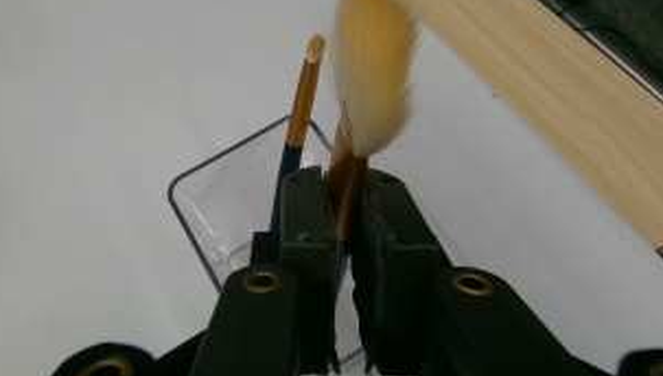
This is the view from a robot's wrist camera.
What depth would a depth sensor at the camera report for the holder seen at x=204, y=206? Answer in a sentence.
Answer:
Looking through the camera, the holder seen at x=204, y=206 is about 18.6 cm away.
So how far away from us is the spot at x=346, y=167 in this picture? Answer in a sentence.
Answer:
The spot at x=346, y=167 appears at a camera distance of 9.2 cm.
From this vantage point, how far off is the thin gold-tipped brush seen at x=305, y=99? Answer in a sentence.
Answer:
The scene depth at the thin gold-tipped brush seen at x=305, y=99 is 17.1 cm.
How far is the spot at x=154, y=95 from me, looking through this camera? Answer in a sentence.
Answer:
From the lens, the spot at x=154, y=95 is about 31.0 cm away.
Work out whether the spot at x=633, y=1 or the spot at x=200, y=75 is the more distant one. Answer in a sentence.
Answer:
Seen from the camera, of the spot at x=633, y=1 and the spot at x=200, y=75 the further one is the spot at x=633, y=1.
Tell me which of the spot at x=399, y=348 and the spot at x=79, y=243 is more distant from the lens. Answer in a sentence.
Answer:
Of the spot at x=399, y=348 and the spot at x=79, y=243, the more remote from the camera is the spot at x=79, y=243.
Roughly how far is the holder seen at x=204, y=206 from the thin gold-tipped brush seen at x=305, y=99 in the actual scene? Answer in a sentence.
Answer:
The real-world distance between the holder seen at x=204, y=206 and the thin gold-tipped brush seen at x=305, y=99 is approximately 5.9 cm.
